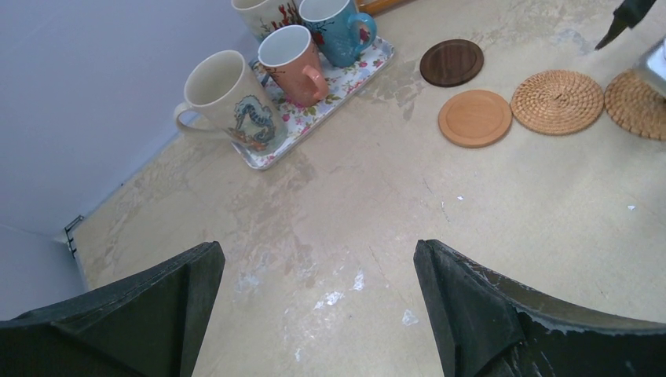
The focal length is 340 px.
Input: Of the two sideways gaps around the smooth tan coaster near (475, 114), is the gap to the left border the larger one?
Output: yes
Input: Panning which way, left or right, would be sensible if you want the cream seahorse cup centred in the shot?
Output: left
